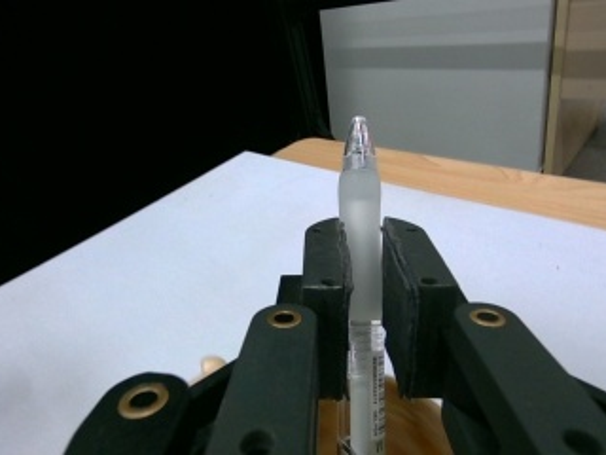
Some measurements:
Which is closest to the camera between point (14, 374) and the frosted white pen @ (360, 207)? The frosted white pen @ (360, 207).
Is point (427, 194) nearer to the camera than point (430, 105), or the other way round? Point (427, 194).
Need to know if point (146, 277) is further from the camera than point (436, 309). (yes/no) Yes.
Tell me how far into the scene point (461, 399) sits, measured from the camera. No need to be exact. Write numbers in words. Sixty-eight millimetres.
